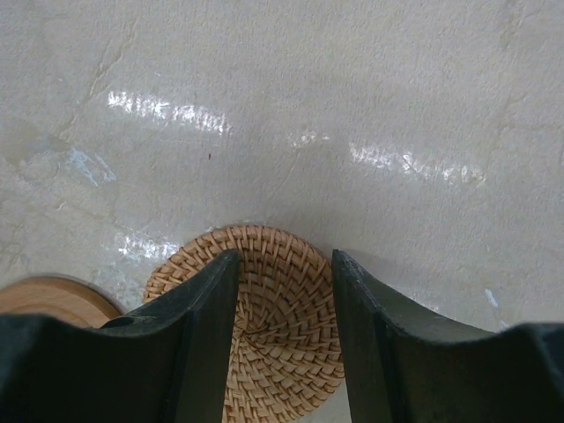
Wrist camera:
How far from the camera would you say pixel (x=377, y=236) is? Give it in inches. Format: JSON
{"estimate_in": 6.0}

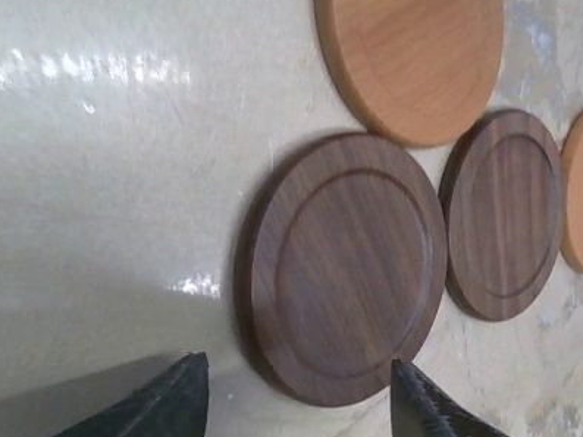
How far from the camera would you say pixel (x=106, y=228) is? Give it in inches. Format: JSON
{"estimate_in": 5.5}

